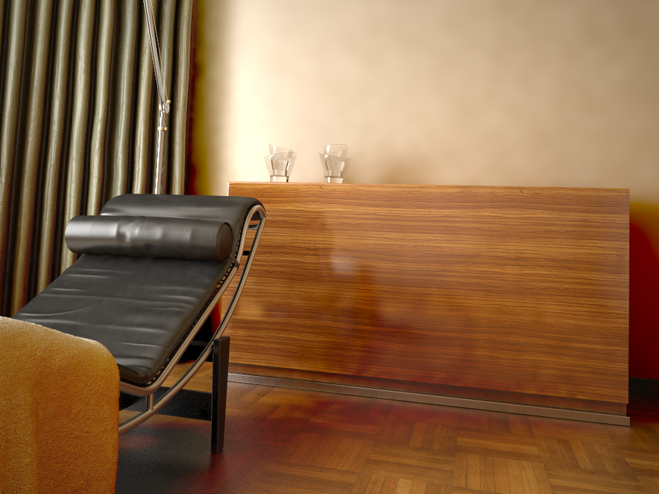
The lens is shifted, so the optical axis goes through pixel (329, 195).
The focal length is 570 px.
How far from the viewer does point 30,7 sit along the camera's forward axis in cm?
267

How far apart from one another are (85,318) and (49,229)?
1.18 m

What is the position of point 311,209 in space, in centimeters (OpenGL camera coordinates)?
(-8, -6, -250)

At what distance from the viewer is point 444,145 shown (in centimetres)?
281

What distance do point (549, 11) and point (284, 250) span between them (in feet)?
5.60

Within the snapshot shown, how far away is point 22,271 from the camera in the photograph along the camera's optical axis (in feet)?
8.46

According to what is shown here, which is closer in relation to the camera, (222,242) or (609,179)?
(222,242)

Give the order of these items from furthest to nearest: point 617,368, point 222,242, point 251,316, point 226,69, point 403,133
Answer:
point 226,69 → point 403,133 → point 251,316 → point 617,368 → point 222,242

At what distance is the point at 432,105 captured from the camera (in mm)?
2841

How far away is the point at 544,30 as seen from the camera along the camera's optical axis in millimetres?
2735

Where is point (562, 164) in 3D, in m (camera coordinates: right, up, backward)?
(1.09, 0.15, -2.67)

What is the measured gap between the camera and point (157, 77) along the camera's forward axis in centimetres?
236

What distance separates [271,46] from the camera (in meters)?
3.08

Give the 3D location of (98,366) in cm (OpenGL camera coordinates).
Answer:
(-47, -35, -116)

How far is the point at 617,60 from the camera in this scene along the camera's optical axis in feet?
8.68

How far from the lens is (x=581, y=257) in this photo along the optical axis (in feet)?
7.26

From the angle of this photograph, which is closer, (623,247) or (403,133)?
(623,247)

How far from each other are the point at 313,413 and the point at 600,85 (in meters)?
1.95

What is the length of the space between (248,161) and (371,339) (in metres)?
1.21

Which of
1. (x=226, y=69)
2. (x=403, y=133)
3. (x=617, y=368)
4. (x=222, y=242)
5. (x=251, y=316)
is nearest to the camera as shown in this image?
(x=222, y=242)

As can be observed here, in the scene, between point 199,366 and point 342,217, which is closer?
point 199,366

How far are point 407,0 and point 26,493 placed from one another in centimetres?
264

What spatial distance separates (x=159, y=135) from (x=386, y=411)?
4.76 ft
